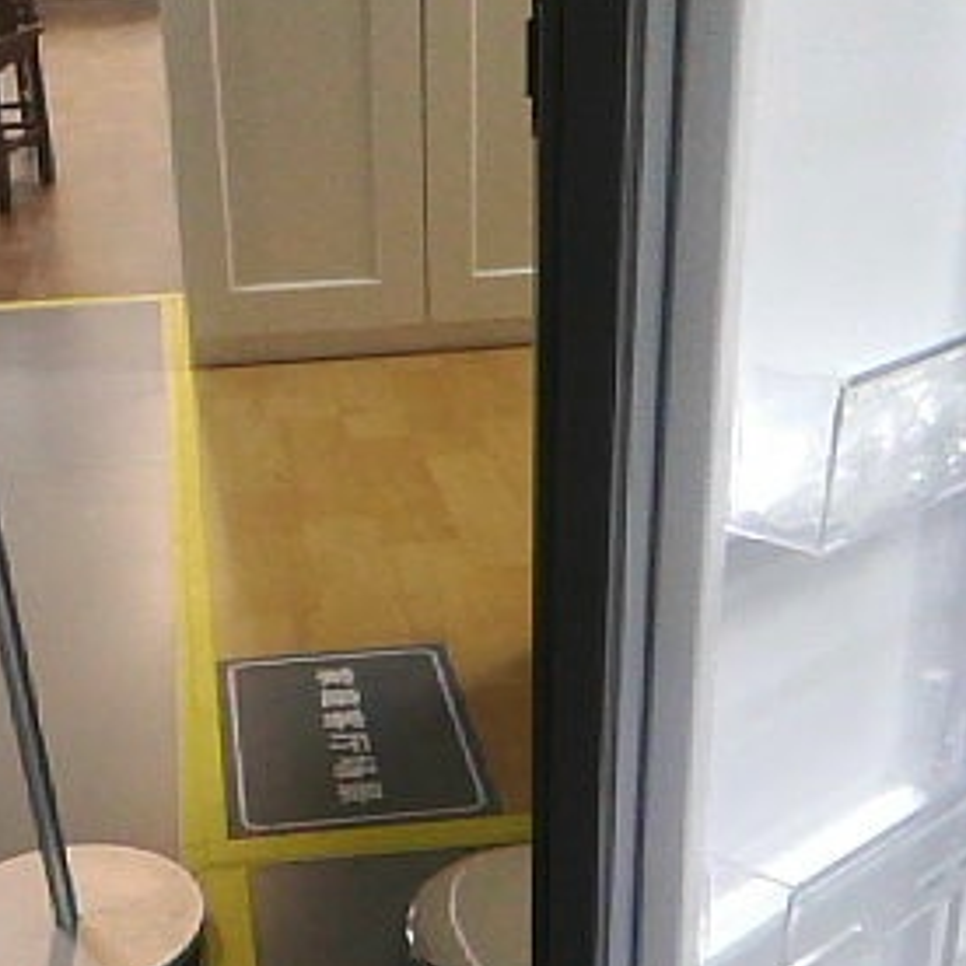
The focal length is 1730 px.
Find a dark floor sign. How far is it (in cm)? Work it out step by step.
Location: (351, 736)
Opposite edges: (229, 748), (470, 728)
Span in the image = sqrt((470 - 229)^2 + (748 - 728)^2) = 242 px
Physical span ≈ 29.0 cm
Depth = focal length * physical span / span in the image = 1730 * 29.0 / 242 = 207.3 cm
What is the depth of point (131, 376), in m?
3.431
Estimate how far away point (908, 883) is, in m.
1.063
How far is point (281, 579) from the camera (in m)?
2.506
